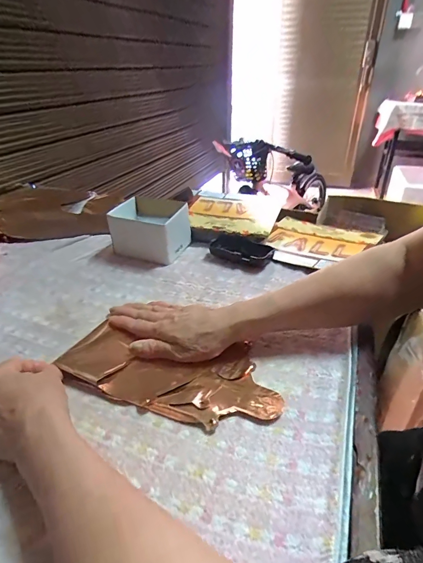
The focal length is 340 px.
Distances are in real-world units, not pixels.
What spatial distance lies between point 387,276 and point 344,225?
104.5cm

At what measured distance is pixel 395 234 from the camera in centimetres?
127.5

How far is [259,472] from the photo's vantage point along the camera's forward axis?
0.954 feet

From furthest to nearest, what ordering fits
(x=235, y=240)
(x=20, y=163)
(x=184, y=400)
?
1. (x=20, y=163)
2. (x=235, y=240)
3. (x=184, y=400)

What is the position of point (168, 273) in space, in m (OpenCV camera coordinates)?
(-0.071, -0.014, 0.560)

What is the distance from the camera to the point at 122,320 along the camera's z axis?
17.73 inches

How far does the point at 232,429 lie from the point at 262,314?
0.125 meters

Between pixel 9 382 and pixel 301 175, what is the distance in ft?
6.284

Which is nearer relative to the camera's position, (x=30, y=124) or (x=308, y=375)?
(x=308, y=375)

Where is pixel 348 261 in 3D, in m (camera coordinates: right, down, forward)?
(0.160, -0.023, 0.395)

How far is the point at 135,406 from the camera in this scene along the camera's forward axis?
0.347m

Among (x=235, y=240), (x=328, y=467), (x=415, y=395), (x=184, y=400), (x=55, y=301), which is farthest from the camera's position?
(x=415, y=395)

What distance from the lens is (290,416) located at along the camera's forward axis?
1.100 feet

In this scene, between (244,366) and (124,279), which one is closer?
(244,366)

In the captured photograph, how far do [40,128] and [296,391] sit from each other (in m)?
0.964

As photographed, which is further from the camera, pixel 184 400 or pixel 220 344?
pixel 220 344

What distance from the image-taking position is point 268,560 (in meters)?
0.238

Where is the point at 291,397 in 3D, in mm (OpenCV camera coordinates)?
(84, 121, 353)

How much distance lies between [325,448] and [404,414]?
1.788 ft

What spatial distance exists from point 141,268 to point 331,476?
0.409 meters

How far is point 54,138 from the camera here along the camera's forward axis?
98.5cm

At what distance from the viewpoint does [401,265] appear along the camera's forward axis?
1.204 ft

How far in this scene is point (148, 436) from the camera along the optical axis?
0.322m
